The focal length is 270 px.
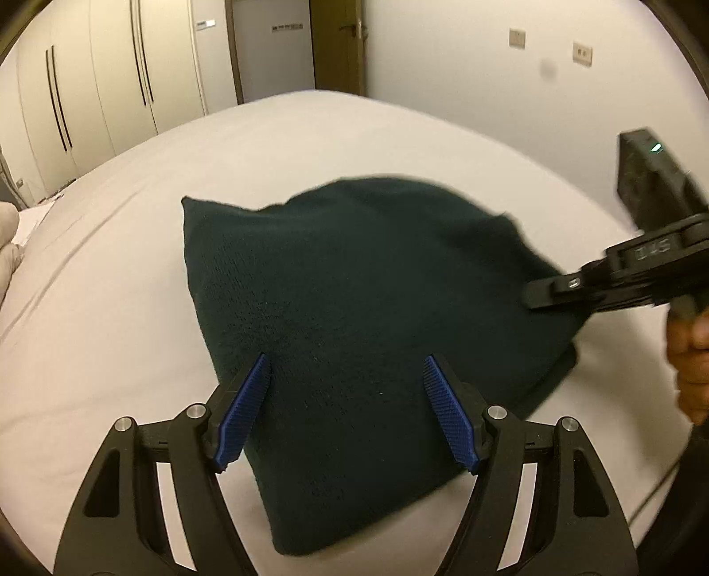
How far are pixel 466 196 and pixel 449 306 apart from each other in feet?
0.541

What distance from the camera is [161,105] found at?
1.294 meters

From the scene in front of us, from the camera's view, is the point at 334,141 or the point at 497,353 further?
the point at 334,141

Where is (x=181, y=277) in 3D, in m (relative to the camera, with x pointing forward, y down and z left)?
(0.213, -0.007, 0.149)

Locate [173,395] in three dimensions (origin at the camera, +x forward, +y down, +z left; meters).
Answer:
(0.139, 0.070, 0.111)

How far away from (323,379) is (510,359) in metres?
0.102

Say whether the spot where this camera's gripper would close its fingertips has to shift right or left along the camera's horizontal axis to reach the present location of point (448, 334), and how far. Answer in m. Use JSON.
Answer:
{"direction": "right", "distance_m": 0.054}

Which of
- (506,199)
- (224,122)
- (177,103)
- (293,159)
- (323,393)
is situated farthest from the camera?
(177,103)

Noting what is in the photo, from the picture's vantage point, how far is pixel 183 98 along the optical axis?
4.487 feet

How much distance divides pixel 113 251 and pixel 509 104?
171.1 centimetres

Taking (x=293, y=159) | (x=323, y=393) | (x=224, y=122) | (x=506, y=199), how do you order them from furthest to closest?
(x=224, y=122) > (x=293, y=159) > (x=506, y=199) > (x=323, y=393)

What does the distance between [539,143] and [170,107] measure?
236.9 cm

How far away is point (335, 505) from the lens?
0.302ft

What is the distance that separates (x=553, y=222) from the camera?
22.4cm

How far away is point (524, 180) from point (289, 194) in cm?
29.7

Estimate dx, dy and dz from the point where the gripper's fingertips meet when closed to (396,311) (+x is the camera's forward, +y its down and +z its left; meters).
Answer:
(0.016, -0.021, -0.026)

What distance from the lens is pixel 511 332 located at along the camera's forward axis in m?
0.138

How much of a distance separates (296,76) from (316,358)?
3.305 m

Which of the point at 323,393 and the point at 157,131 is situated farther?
the point at 157,131

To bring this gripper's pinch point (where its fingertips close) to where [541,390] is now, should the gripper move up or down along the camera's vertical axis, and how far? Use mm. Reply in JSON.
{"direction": "down", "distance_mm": 26}

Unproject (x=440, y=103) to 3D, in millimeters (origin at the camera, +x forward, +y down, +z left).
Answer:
(1460, -1215, -616)

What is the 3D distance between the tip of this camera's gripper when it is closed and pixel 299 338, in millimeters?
26

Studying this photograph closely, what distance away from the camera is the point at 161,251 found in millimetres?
243

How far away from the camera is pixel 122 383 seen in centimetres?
14.4

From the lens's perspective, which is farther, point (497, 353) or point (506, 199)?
point (506, 199)

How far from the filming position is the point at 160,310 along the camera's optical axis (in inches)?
7.45

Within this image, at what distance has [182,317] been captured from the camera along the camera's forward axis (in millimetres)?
183
